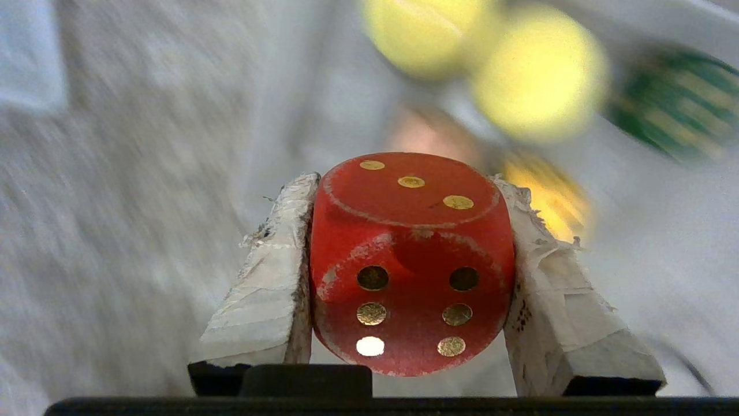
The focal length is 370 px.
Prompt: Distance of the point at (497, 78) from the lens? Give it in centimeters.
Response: 19 cm.

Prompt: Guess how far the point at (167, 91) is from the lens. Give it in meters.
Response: 0.25 m.

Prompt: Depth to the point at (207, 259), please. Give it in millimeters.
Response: 317 mm.

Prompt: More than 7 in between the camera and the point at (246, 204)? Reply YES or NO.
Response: YES.

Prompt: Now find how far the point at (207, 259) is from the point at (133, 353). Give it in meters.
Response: 0.17 m.

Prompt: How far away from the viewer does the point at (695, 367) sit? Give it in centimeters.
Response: 34 cm.

